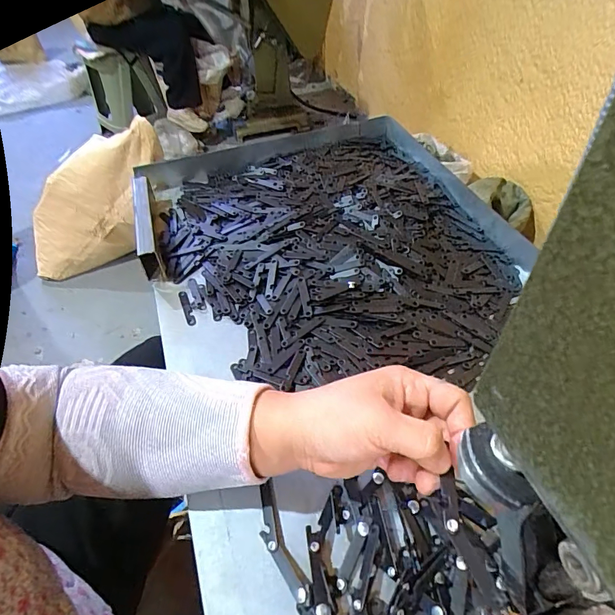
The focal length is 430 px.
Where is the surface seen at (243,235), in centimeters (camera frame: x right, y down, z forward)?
(-7.9, -8.9, 52.3)

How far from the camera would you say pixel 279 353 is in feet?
1.34

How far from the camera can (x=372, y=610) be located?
27.3 centimetres

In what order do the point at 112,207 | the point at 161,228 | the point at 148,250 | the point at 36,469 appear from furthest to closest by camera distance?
the point at 112,207 → the point at 161,228 → the point at 148,250 → the point at 36,469

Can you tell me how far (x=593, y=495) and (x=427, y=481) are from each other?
7.36 inches

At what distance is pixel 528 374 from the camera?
0.280 ft

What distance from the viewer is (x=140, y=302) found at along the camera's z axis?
5.213 feet

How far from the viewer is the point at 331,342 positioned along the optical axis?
1.356ft

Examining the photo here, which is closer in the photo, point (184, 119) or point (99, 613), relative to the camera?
point (99, 613)

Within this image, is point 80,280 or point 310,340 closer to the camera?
point 310,340

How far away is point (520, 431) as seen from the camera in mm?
93

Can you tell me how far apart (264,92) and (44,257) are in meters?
1.46

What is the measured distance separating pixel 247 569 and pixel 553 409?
278 millimetres

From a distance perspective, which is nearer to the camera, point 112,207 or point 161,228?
point 161,228

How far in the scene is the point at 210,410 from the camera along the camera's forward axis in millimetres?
286

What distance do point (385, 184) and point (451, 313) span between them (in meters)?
0.21

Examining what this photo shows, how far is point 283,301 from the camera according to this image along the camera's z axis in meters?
0.45

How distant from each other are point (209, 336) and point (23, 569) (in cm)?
22.8

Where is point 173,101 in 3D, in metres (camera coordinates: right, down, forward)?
(-0.737, -1.134, 2.348)

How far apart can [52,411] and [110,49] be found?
8.064 feet

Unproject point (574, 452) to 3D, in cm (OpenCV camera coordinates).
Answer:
(5.0, 2.7, 7.9)

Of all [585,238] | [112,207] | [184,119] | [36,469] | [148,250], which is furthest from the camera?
[184,119]

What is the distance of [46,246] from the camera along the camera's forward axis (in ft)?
5.30
